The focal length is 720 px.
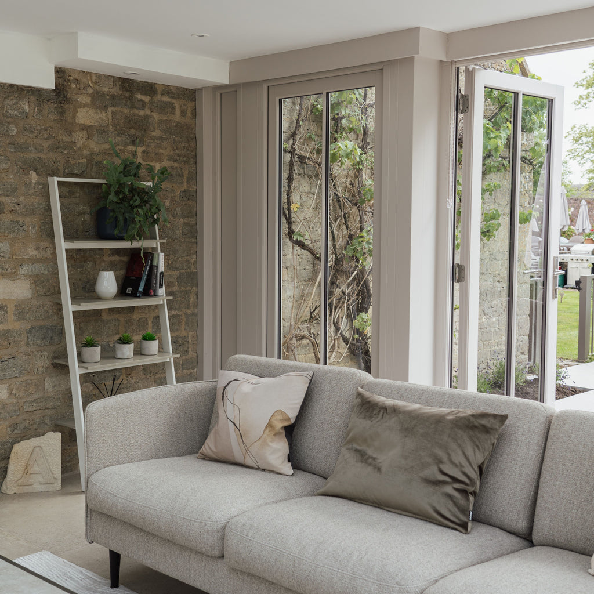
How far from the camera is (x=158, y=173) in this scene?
4.25 m

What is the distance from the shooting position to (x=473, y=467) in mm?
2273

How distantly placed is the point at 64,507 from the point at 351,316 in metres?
1.86

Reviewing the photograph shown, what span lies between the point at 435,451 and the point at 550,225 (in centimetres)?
200

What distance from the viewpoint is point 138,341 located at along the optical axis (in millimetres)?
4590

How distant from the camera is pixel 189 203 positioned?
4.81 meters

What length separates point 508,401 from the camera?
2.40 metres

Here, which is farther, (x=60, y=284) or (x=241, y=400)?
(x=60, y=284)

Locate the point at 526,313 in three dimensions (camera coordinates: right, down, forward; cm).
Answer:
(125, 9, 394)

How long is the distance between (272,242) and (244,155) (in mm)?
597

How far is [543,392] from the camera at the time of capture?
12.9 ft

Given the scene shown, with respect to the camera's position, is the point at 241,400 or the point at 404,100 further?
the point at 404,100

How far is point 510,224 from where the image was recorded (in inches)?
155

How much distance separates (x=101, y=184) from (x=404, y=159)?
1807mm

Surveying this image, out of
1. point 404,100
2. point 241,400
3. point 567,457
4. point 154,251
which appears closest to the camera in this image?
point 567,457

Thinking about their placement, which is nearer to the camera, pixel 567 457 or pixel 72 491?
pixel 567 457

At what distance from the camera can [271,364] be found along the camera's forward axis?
10.3 ft

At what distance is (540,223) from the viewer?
12.7 ft

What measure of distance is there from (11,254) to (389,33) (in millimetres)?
2333

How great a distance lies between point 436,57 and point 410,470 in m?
2.33

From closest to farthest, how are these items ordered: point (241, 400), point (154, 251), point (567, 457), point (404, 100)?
point (567, 457), point (241, 400), point (404, 100), point (154, 251)

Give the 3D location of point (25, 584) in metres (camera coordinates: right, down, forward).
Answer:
(-0.74, 0.78, 1.98)

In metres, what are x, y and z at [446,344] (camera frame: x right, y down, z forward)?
(0.81, 0.26, 3.95)
